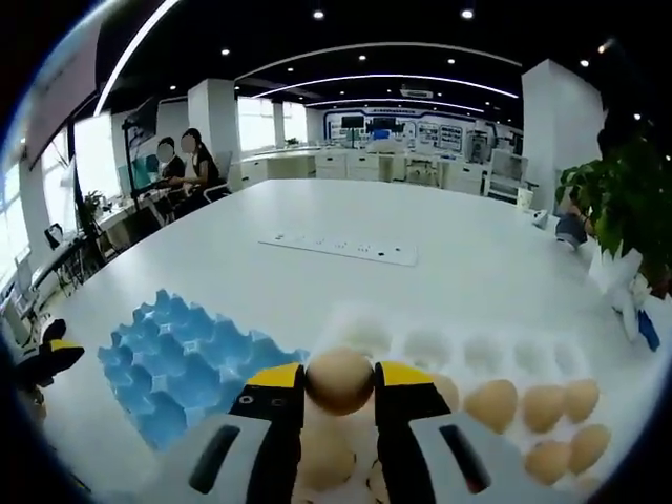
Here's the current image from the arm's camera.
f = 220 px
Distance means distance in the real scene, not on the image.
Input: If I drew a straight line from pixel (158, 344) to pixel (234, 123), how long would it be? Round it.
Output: ~16 ft.
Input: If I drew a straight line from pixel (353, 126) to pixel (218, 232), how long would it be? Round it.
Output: ~19 ft.
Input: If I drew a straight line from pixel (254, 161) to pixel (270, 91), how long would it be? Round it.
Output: ~11 ft.
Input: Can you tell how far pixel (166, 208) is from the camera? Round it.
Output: ~6 ft.
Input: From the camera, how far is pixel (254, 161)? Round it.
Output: ~10 ft.
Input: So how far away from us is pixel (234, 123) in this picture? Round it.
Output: ~12 ft.
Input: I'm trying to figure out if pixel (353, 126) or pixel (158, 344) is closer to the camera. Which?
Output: Pixel (158, 344).
